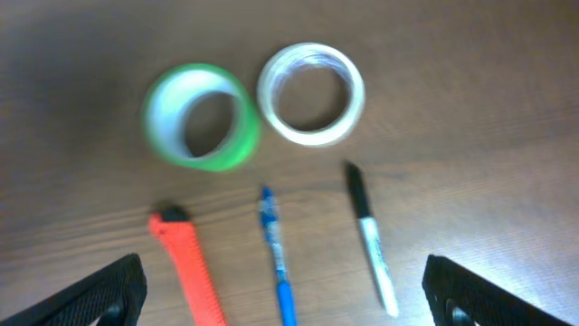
Does the TCP fall short of the pen @ (366, 221) after 0.26 meters along its heading? Reply YES or NO. -> NO.
State the lateral offset of the pen @ (366, 221) with respect to the gripper tips. No need to be exact. -> 0.07 meters to the right.
